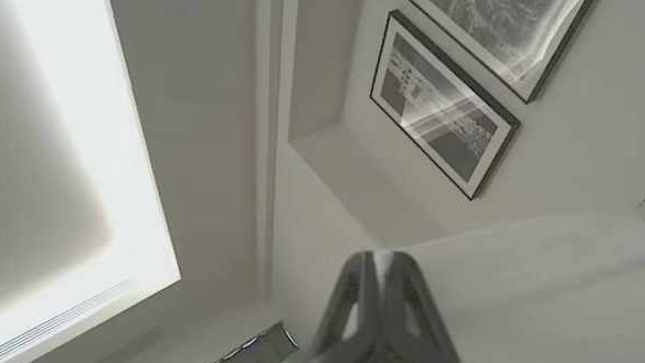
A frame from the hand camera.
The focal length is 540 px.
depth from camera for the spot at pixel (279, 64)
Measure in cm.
It's roughly 231.7 centimeters from the lens.

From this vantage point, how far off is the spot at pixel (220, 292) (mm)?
Close to 3665 millimeters.

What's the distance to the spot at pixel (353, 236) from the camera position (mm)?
That's 2354 millimeters.

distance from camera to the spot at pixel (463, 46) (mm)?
The spot at pixel (463, 46) sits about 1806 millimeters away.

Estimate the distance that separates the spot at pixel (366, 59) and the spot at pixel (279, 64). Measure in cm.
About 35.9 centimeters, straight-line.

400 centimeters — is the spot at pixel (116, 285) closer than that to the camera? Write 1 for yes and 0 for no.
1

